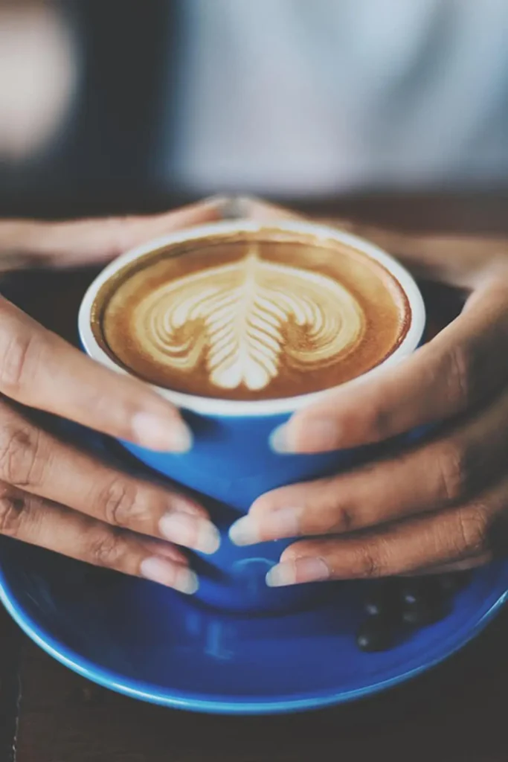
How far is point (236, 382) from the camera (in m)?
0.43
